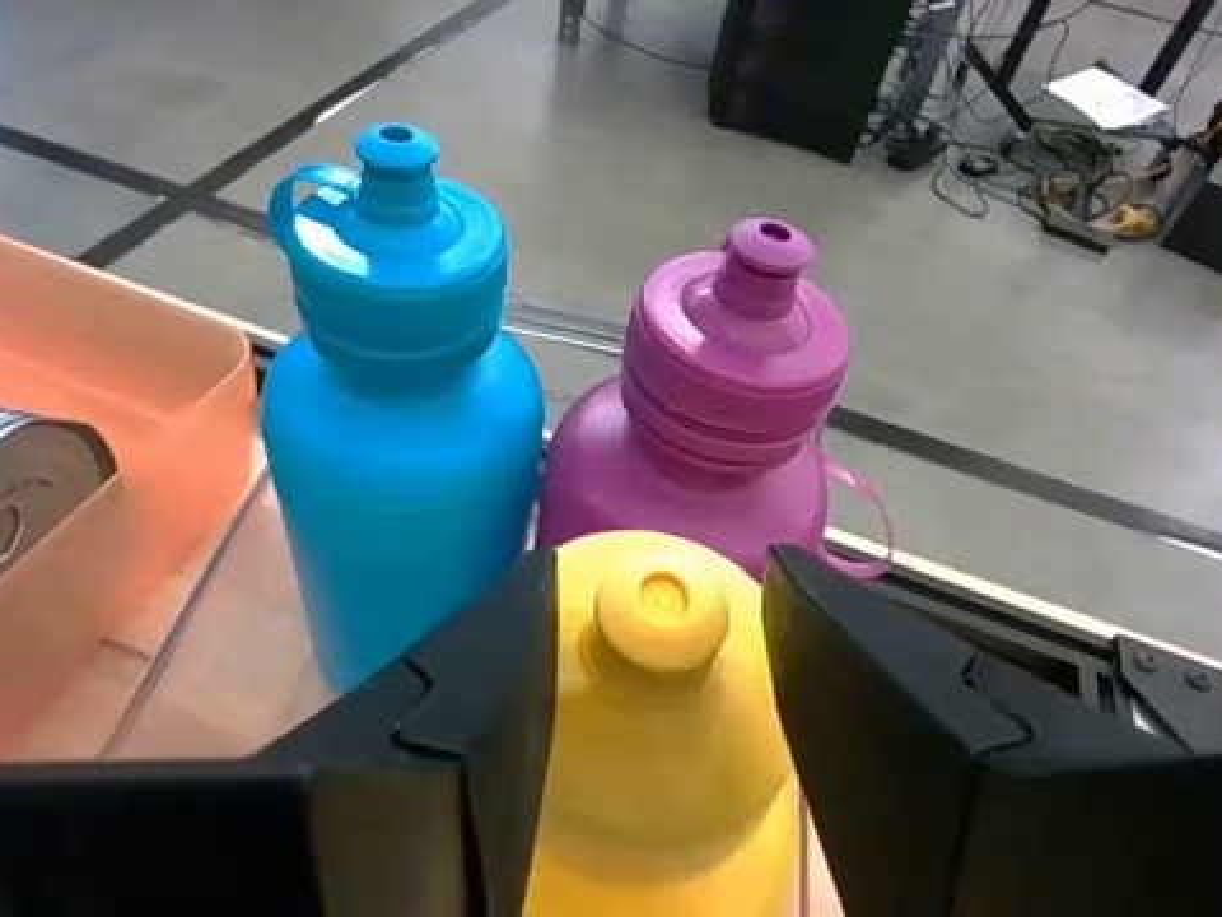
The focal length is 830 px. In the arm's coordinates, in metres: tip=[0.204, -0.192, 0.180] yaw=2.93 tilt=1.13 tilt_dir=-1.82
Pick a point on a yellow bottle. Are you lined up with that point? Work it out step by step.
Yellow bottle: pixel (655, 701)
Where the gripper would land if lowered vertically: (679, 592)
Error right in the picture ≈ -0.004 m
Error up in the picture ≈ -0.014 m
Picture right, in the arm's axes = (cos(yaw), sin(yaw)) = (cos(2.93), sin(2.93)) = (-0.978, 0.210)
Picture up, in the arm's axes = (-sin(yaw), cos(yaw)) = (-0.210, -0.978)
Move = error right * picture right + error up * picture up = -0.004 * (-0.978, 0.210) + (-0.014) * (-0.210, -0.978) = (0.007, 0.013) m
New position = tip + move = (0.204, -0.192) + (0.007, 0.013) = (0.211, -0.179) m
Distance to move = sqrt(0.007^2 + 0.013^2) = 0.015 m
Lined up (within 0.02 m)? 0.015 < 0.02, so yes
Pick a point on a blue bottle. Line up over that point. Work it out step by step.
Blue bottle: pixel (400, 436)
Where the gripper would land if lowered vertically: (679, 592)
Error right in the picture ≈ -0.052 m
Error up in the picture ≈ 0.073 m
Picture right, in the arm's axes = (cos(yaw), sin(yaw)) = (cos(2.93), sin(2.93)) = (-0.978, 0.210)
Picture up, in the arm's axes = (-sin(yaw), cos(yaw)) = (-0.210, -0.978)
Move = error right * picture right + error up * picture up = -0.052 * (-0.978, 0.210) + 0.073 * (-0.210, -0.978) = (0.036, -0.082) m
New position = tip + move = (0.204, -0.192) + (0.036, -0.082) = (0.240, -0.274) m
Distance to move = sqrt(0.036^2 + (-0.082)^2) = 0.090 m
Lined up before the move (within 0.02 m)? 0.090 >= 0.02, so no
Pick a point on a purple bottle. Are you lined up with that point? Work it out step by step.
Purple bottle: pixel (719, 406)
Where the gripper would land if lowered vertically: (679, 592)
Error right in the picture ≈ 0.015 m
Error up in the picture ≈ 0.060 m
Picture right, in the arm's axes = (cos(yaw), sin(yaw)) = (cos(2.93), sin(2.93)) = (-0.978, 0.210)
Picture up, in the arm's axes = (-sin(yaw), cos(yaw)) = (-0.210, -0.978)
Move = error right * picture right + error up * picture up = 0.015 * (-0.978, 0.210) + 0.060 * (-0.210, -0.978) = (-0.027, -0.056) m
New position = tip + move = (0.204, -0.192) + (-0.027, -0.056) = (0.177, -0.248) m
Distance to move = sqrt((-0.027)^2 + (-0.056)^2) = 0.062 m
Lined up (within 0.02 m)? 0.062 >= 0.02, so no
